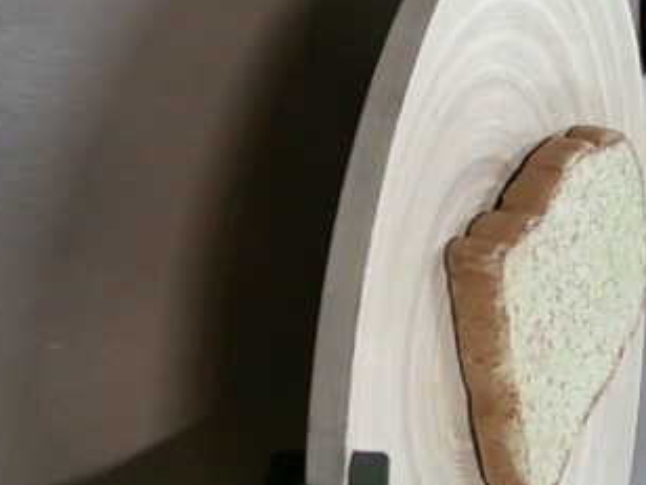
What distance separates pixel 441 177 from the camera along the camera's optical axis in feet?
0.769

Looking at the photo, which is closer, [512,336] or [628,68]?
[512,336]

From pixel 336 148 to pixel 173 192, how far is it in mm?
67

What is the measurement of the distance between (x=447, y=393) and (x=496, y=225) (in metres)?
0.056

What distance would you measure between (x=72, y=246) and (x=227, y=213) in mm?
44

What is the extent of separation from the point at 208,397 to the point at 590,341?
18.7 centimetres

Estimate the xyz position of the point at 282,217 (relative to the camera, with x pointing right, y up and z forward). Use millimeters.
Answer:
(-10, 6, 204)

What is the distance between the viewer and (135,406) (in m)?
0.165

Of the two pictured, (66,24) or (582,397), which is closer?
(66,24)

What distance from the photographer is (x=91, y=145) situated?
5.93 inches

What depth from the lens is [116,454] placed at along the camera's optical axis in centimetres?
16.2

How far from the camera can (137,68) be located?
0.159 metres

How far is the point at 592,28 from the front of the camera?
11.94 inches

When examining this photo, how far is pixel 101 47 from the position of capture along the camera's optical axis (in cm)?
15.1

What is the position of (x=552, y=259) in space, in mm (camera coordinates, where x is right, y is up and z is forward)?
(79, -6, 277)

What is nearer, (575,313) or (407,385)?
(407,385)

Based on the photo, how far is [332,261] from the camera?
0.496 feet

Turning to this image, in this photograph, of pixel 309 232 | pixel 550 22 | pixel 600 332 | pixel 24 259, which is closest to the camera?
pixel 24 259

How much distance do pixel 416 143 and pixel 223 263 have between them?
0.056 metres

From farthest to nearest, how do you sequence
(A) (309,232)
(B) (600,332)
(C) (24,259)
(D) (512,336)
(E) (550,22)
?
(B) (600,332) → (E) (550,22) → (D) (512,336) → (A) (309,232) → (C) (24,259)

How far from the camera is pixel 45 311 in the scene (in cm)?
14.5

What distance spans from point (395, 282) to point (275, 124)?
50mm

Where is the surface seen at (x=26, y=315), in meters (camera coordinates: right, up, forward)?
(-0.050, -0.012, 0.141)
